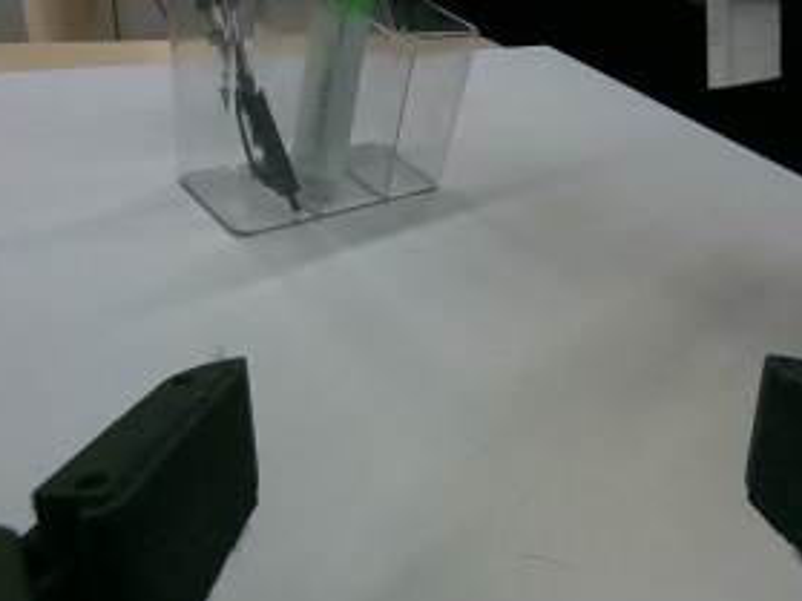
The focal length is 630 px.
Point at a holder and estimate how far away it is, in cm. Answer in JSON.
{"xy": [317, 81], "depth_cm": 25.0}
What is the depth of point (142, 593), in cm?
6.5
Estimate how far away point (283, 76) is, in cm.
23.9
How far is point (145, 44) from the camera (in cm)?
46.2
